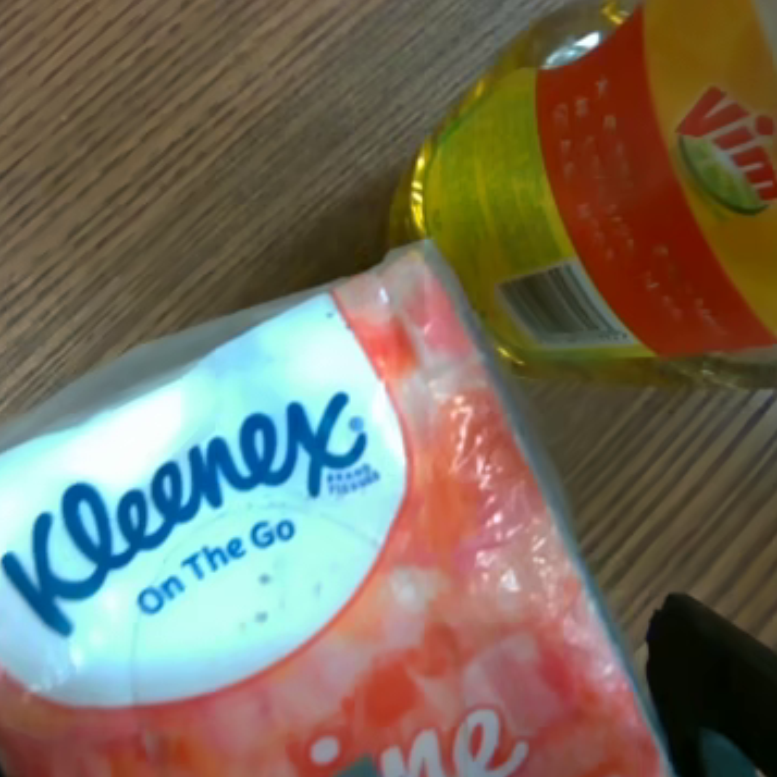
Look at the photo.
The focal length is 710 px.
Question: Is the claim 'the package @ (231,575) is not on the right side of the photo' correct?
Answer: yes

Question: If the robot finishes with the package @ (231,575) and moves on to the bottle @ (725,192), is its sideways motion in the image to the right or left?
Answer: right

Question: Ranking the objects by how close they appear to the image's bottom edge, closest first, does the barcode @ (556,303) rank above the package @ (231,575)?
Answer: no

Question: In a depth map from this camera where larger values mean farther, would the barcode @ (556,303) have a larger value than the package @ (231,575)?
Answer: yes

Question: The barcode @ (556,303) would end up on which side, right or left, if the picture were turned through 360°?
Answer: right

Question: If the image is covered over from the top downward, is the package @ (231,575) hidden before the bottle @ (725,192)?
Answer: no

